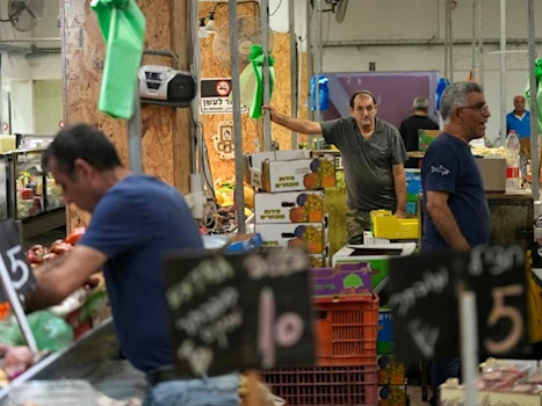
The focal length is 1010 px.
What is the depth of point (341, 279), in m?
5.293
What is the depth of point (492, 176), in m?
7.062
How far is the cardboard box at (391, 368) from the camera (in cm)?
592.6
